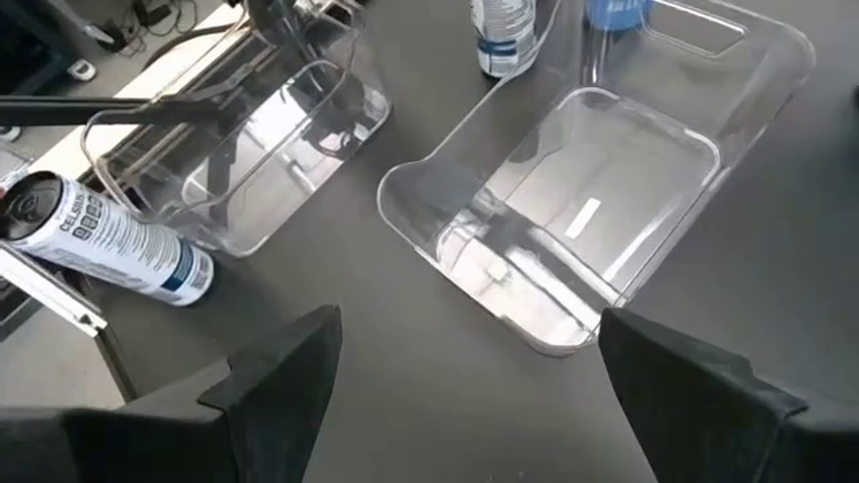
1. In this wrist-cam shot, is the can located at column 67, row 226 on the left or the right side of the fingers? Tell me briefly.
Easy: left.
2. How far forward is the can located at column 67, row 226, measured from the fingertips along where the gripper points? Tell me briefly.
Around 18.0 centimetres forward.
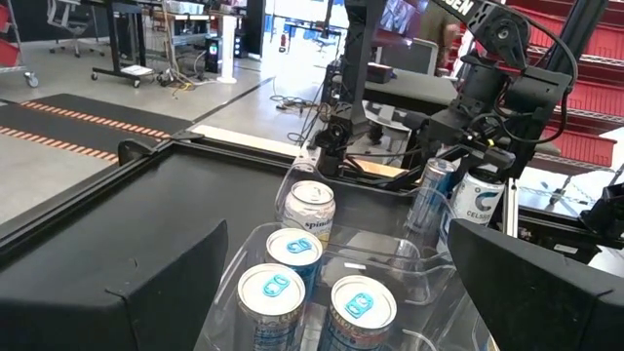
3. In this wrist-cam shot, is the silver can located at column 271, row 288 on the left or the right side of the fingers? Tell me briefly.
Easy: left.
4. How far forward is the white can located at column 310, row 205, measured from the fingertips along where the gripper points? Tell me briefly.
Around 26.4 centimetres forward.
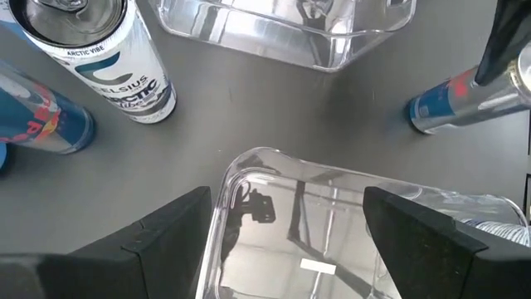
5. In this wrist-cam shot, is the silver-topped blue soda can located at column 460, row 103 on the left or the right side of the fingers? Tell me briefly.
Easy: right.
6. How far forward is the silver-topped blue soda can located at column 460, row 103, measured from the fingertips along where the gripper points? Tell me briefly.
Around 16.7 centimetres forward.
